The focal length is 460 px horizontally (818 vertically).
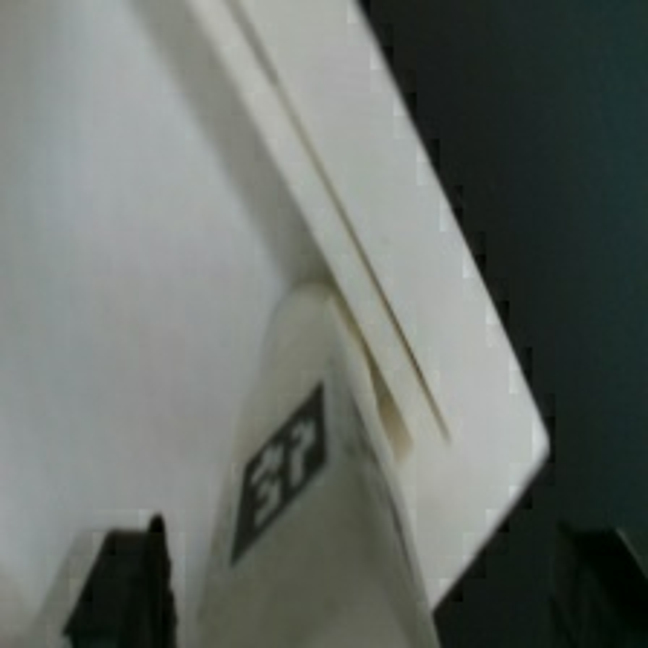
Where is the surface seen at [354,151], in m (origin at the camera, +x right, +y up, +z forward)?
(0.006, 0.023, 0.112)

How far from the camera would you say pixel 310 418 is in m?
0.090

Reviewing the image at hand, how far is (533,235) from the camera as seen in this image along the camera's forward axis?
0.147 meters

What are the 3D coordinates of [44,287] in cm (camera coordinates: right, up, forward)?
(-8.6, 0.5, 13.8)

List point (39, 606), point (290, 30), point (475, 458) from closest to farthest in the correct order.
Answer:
1. point (290, 30)
2. point (475, 458)
3. point (39, 606)

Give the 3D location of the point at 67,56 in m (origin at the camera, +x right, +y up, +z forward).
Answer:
(-0.073, 0.041, 0.128)

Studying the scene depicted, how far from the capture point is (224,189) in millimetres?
137

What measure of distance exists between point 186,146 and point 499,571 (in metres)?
0.136

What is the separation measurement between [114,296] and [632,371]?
17.1 centimetres

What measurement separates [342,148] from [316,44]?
15 mm

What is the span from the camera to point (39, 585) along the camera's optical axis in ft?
0.506

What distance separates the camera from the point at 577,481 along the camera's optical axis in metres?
0.163

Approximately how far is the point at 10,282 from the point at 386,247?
11.2 cm

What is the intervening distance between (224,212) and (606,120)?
11.9 centimetres

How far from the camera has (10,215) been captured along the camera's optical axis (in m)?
0.134

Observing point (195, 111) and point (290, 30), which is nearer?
point (290, 30)

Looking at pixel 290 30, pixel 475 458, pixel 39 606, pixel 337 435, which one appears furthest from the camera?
pixel 39 606

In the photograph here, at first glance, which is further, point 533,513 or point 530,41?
point 533,513

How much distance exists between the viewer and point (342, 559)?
0.061m

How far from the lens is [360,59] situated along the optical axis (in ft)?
0.356

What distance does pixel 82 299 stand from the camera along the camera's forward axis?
14.0cm

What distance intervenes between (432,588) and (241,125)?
0.094 m

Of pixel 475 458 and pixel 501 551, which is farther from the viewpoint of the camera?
pixel 501 551
